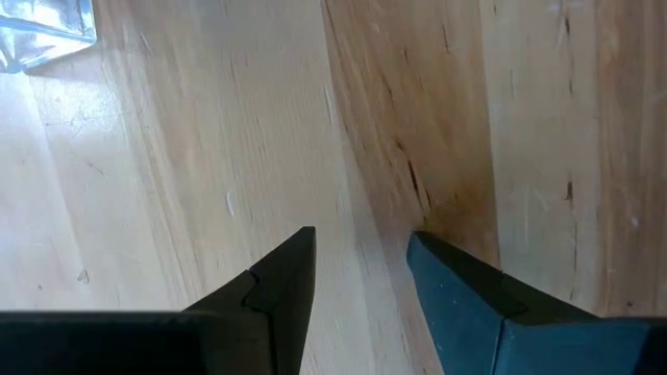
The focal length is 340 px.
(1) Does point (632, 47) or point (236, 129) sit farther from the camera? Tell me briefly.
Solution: Farther: point (236, 129)
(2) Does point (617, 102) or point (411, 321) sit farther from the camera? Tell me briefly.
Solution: Farther: point (411, 321)
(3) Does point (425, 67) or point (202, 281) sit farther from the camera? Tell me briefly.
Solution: Farther: point (202, 281)
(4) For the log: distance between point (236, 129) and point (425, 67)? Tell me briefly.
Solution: Around 6.5 centimeters, point to point.
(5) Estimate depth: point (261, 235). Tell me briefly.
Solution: Roughly 12.2 centimeters from the viewpoint.
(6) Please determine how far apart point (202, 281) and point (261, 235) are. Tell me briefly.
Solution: Roughly 3.4 centimeters in a straight line.
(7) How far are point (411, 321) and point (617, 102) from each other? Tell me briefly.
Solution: Roughly 8.6 centimeters in a straight line.
